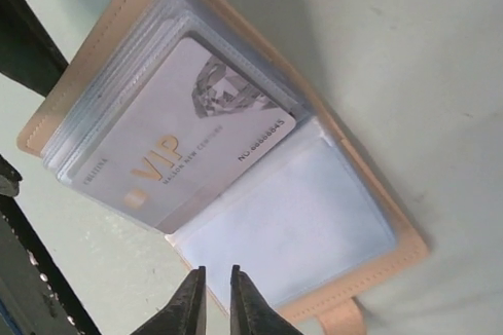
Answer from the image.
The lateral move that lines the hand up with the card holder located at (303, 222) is 4cm right.
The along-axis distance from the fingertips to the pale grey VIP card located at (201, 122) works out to 6cm.
